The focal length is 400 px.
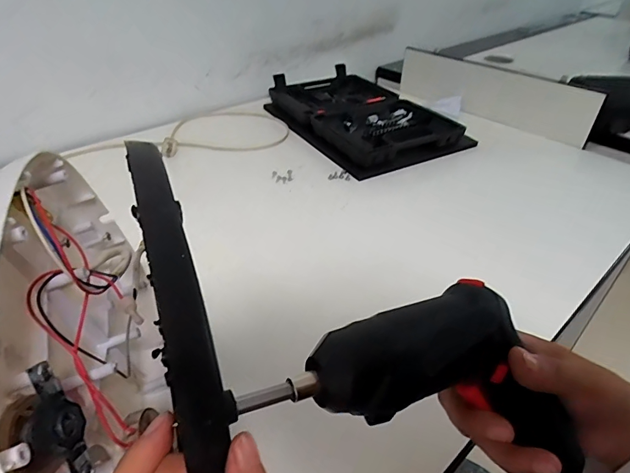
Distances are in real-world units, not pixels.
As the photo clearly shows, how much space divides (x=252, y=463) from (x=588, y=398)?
0.177 m

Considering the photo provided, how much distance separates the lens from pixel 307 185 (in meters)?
0.588

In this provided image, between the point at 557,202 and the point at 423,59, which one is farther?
the point at 423,59

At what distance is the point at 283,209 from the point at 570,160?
0.503 meters

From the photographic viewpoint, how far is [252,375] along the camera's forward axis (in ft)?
1.930

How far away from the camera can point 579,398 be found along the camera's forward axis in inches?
8.29

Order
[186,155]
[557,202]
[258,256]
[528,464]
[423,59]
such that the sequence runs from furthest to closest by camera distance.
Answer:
[423,59] → [557,202] → [186,155] → [258,256] → [528,464]

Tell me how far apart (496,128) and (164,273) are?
2.589ft

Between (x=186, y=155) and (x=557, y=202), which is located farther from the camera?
(x=557, y=202)

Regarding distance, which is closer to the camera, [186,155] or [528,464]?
[528,464]

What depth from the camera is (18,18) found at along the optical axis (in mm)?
675

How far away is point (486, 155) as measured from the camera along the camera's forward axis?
27.57 inches

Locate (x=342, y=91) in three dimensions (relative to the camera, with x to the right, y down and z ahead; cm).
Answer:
(5.8, -30.8, 85.6)

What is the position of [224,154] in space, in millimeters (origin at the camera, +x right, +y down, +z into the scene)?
(-150, -135, 664)

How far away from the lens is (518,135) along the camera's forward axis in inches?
30.52

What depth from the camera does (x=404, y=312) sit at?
206 millimetres

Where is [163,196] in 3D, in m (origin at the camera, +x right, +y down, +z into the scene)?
(-0.077, -0.020, 0.204)

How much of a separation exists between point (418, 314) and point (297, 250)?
0.410 meters

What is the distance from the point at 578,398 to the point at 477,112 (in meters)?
0.686

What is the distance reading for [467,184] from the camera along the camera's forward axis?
0.744 meters

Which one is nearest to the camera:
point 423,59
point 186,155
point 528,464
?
point 528,464

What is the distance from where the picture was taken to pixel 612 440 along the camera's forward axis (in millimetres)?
234

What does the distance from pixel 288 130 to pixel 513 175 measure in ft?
1.350
